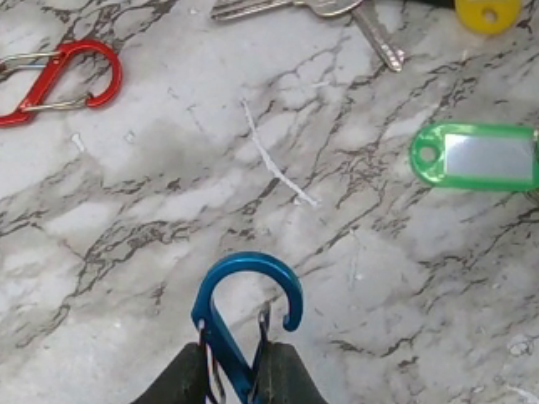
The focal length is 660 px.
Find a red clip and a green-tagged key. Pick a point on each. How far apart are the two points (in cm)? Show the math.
Red clip: pixel (32, 104), depth ≈ 21.1 cm
Green-tagged key: pixel (452, 155), depth ≈ 22.1 cm
Gap in the image plane ≈ 13.9 cm
Depth gap = 22.1 − 21.1 = 1.0 cm
Straight-line distance = √(gap in the image plane² + depth gap²) = √(13.9² + 1.0²) = 13.9 cm
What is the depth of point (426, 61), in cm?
22.5
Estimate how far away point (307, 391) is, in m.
0.110
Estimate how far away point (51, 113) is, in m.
0.217
